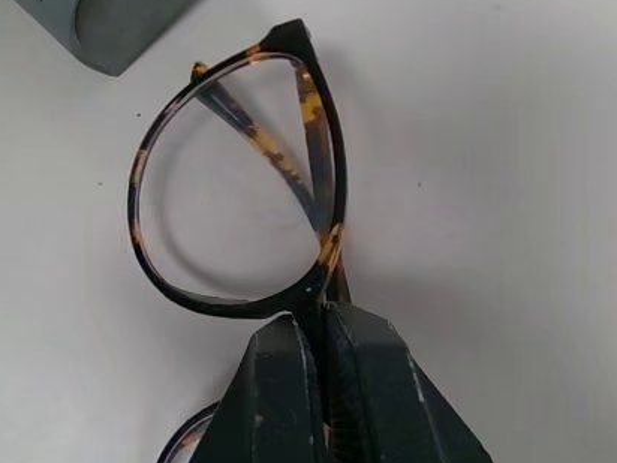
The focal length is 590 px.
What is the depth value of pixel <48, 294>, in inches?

4.9 in

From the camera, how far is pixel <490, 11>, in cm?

14.9 cm

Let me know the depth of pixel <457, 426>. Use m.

0.068 m

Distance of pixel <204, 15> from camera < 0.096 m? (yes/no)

no

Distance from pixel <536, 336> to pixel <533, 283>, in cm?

1.1 cm

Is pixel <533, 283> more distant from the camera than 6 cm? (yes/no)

yes

